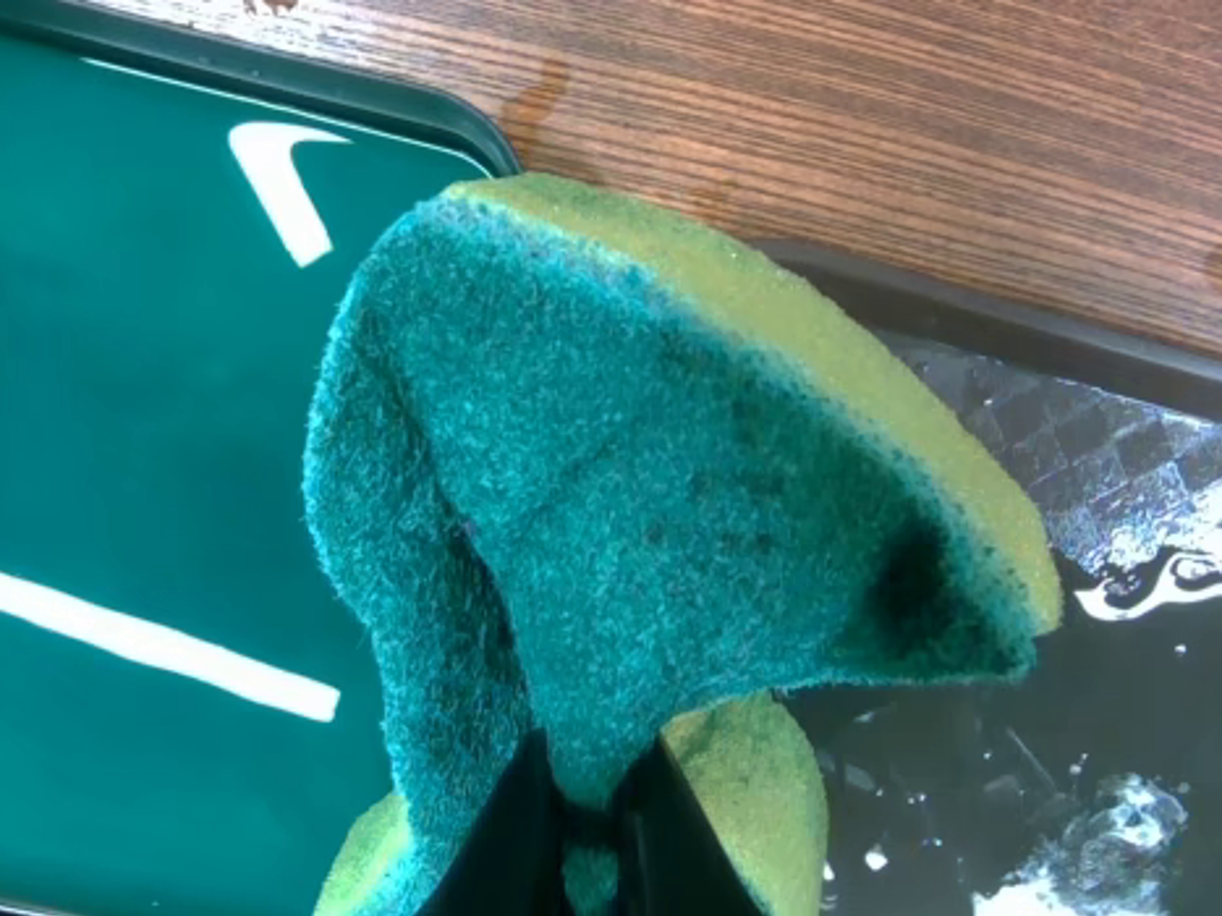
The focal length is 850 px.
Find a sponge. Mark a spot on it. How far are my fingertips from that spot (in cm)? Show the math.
Where the fingertips would meet: pixel (591, 774), depth: about 9.5 cm
Sponge: pixel (663, 511), depth: about 7.5 cm
Ahead = object depth - fingertip depth = 7.5 - 9.5 = -2.0 cm
Right of the fingertips: about 0.7 cm
Down from the fingertips: about -3.0 cm
Total distance = sqrt(ahead^2 + right^2 + down^2) = sqrt((-2.0)^2 + 0.7^2 + (-3.0)^2) = 3.7 cm
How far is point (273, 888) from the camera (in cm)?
26.1
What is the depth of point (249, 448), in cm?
22.3
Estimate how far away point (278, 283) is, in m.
0.212
